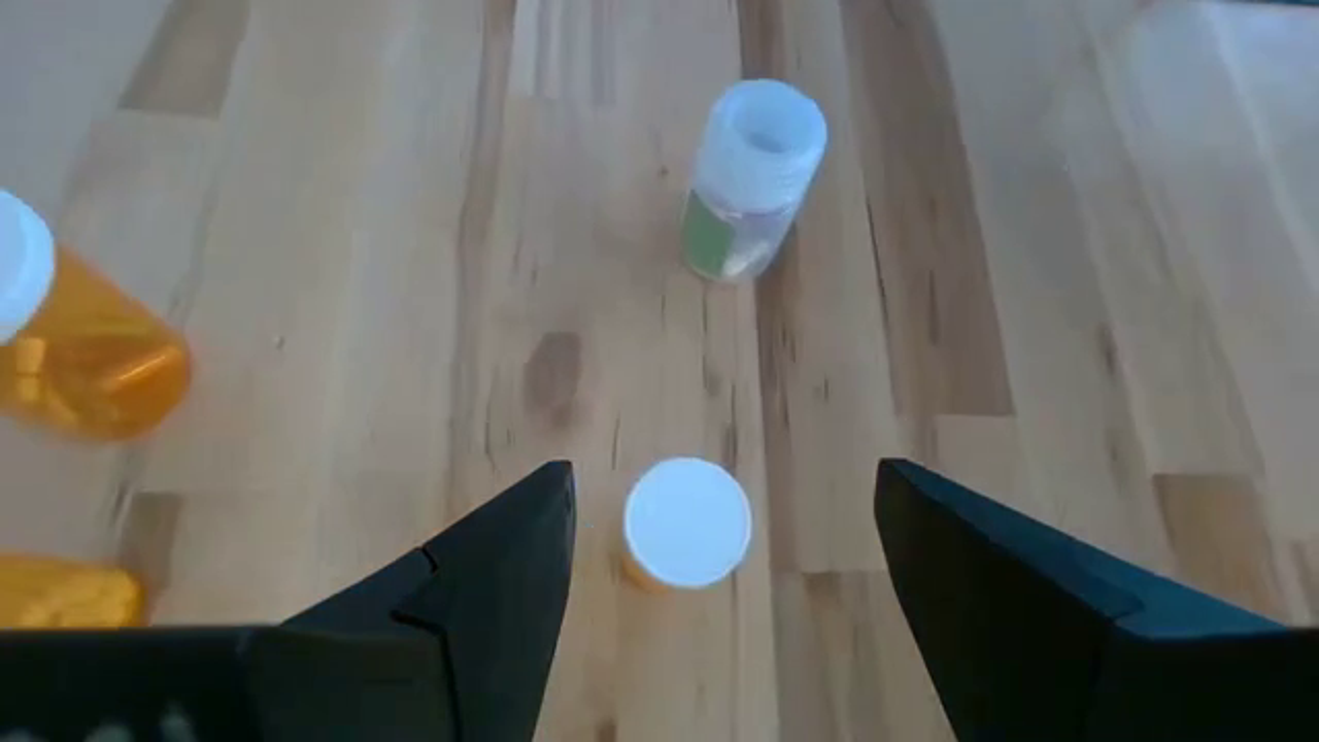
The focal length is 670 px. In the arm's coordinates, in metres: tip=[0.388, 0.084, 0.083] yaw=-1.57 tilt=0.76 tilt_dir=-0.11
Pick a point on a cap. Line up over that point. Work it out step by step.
Cap: at (689, 508)
Where the gripper would land: (706, 520)
Gap right in the picture ≈ -0.003 m
Gap up in the picture ≈ 0.003 m
Picture right, in the arm's axes = (cos(yaw), sin(yaw)) = (cos(-1.57), sin(-1.57)) = (0.001, -1.000)
Picture up, in the arm's axes = (-sin(yaw), cos(yaw)) = (1.000, 0.001)
Move = gap right × picture right + gap up × picture up = -0.003 × (0.001, -1.000) + 0.003 × (1.000, 0.001) = (0.003, 0.003) m
Target = tip + move = (0.388, 0.084) + (0.003, 0.003) = (0.391, 0.087) m
Length of the move = √(0.003² + 0.003²) = 0.004 m
Lined up to begin with (within 0.02 m)? 0.004 < 0.02, so yes
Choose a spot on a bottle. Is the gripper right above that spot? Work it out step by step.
Bottle: at (767, 132)
Where the gripper would land: (706, 520)
Gap right in the picture ≈ 0.018 m
Gap up in the picture ≈ 0.101 m
Picture right, in the arm's axes = (cos(yaw), sin(yaw)) = (cos(-1.57), sin(-1.57)) = (0.001, -1.000)
Picture up, in the arm's axes = (-sin(yaw), cos(yaw)) = (1.000, 0.001)
Move = gap right × picture right + gap up × picture up = 0.018 × (0.001, -1.000) + 0.101 × (1.000, 0.001) = (0.101, -0.018) m
Target = tip + move = (0.388, 0.084) + (0.101, -0.018) = (0.489, 0.066) m
Length of the move = √(0.101² + (-0.018)²) = 0.103 m
Lined up (within 0.02 m)? 0.103 ≥ 0.02, so no
